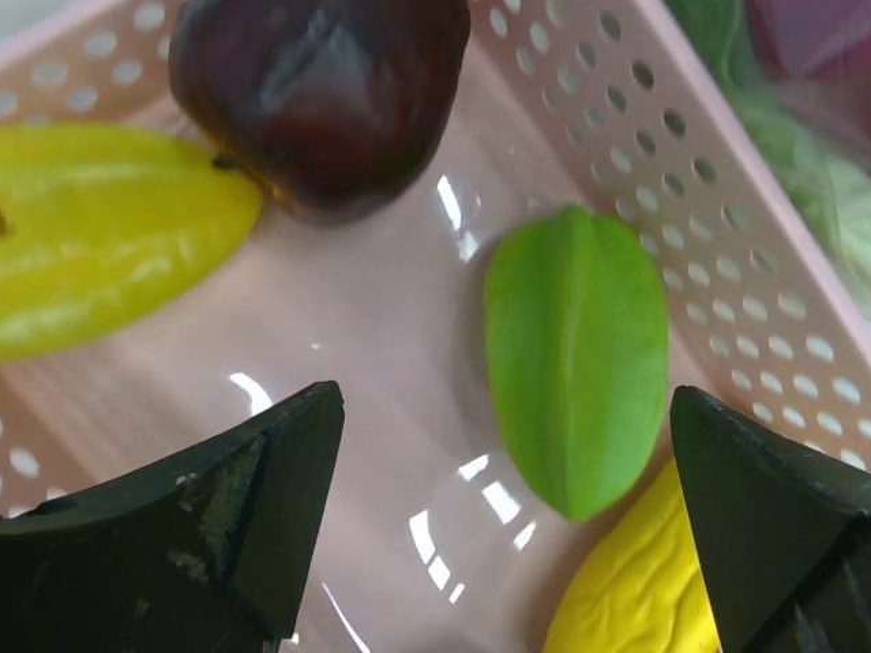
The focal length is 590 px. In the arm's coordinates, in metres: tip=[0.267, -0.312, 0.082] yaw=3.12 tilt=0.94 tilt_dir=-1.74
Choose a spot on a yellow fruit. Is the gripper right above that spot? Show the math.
Yellow fruit: at (634, 604)
Going straight down, the gripper lands at: (468, 389)
Error right in the picture ≈ 0.048 m
Error up in the picture ≈ -0.066 m
Picture right, in the arm's axes = (cos(yaw), sin(yaw)) = (cos(3.12), sin(3.12)) = (-1.000, 0.022)
Picture up, in the arm's axes = (-sin(yaw), cos(yaw)) = (-0.022, -1.000)
Move = error right × picture right + error up × picture up = 0.048 × (-1.000, 0.022) + (-0.066) × (-0.022, -1.000) = (-0.047, 0.067) m
New position = tip + move = (0.267, -0.312) + (-0.047, 0.067) = (0.220, -0.245) m
Distance to move = √((-0.047)² + 0.067²) = 0.082 m
Lined up (within 0.02 m)? 0.082 ≥ 0.02, so no
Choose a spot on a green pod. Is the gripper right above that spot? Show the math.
Green pod: at (574, 291)
Going straight down, the gripper lands at: (468, 389)
Error right in the picture ≈ 0.024 m
Error up in the picture ≈ 0.031 m
Picture right, in the arm's axes = (cos(yaw), sin(yaw)) = (cos(3.12), sin(3.12)) = (-1.000, 0.022)
Picture up, in the arm's axes = (-sin(yaw), cos(yaw)) = (-0.022, -1.000)
Move = error right × picture right + error up × picture up = 0.024 × (-1.000, 0.022) + 0.031 × (-0.022, -1.000) = (-0.025, -0.030) m
New position = tip + move = (0.267, -0.312) + (-0.025, -0.030) = (0.242, -0.342) m
Distance to move = √((-0.025)² + (-0.030)²) = 0.039 m
Lined up (within 0.02 m)? 0.039 ≥ 0.02, so no
